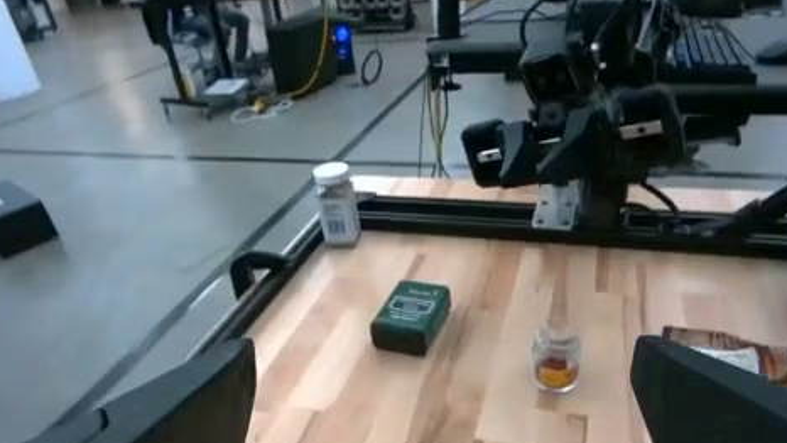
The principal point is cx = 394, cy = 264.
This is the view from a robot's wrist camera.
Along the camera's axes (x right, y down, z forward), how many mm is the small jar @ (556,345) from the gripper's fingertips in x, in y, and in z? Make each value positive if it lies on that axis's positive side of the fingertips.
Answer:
[125, 49, 349]
